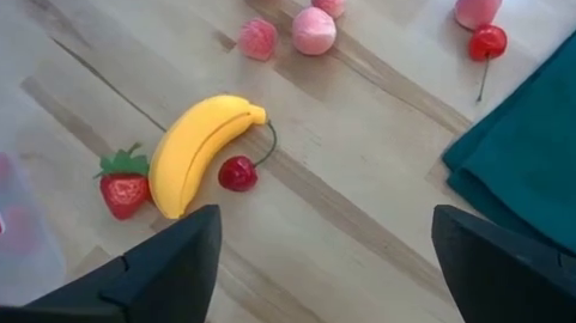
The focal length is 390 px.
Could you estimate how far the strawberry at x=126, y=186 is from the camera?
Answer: ~10.0 inches
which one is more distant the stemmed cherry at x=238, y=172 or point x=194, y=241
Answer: the stemmed cherry at x=238, y=172
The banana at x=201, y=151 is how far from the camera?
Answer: ~10.1 inches
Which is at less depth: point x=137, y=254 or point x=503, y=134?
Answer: point x=137, y=254
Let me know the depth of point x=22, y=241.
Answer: ~9.8 inches
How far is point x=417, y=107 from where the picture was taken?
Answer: ~11.1 inches
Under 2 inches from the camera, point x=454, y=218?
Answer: no
